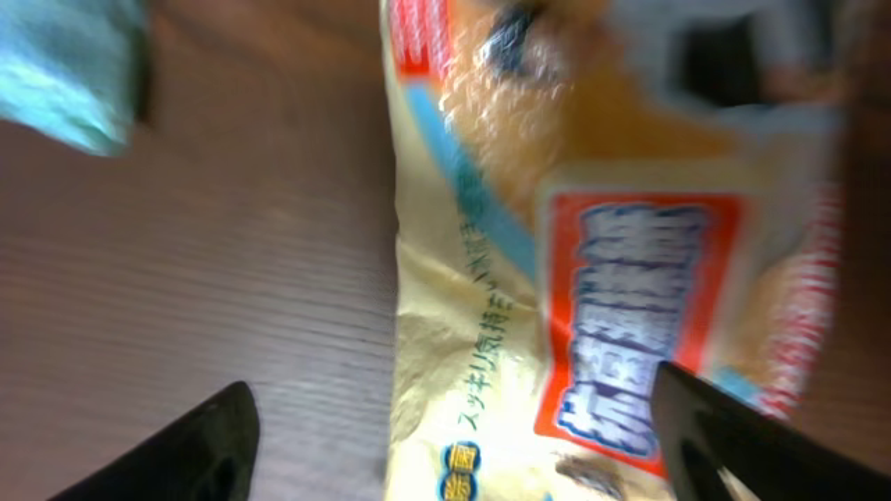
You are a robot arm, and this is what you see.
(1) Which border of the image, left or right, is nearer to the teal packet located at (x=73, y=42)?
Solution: left
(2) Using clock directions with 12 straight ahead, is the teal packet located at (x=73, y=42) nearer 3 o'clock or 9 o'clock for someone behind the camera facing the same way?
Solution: 9 o'clock
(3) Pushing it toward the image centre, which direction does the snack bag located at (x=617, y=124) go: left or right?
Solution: left
